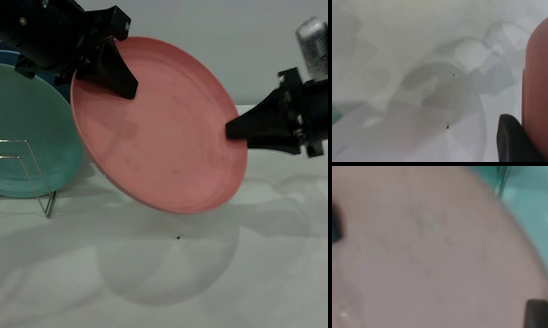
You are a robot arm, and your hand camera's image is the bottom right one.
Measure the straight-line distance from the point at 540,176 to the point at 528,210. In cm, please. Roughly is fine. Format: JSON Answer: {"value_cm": 4}
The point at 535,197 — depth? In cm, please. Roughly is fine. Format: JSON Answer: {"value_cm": 34}
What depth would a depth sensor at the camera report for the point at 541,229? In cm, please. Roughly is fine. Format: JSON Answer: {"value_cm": 32}
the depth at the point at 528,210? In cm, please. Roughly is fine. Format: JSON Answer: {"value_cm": 34}
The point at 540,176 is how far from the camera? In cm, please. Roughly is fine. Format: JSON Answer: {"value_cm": 34}
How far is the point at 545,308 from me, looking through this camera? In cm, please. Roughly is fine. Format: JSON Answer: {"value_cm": 11}
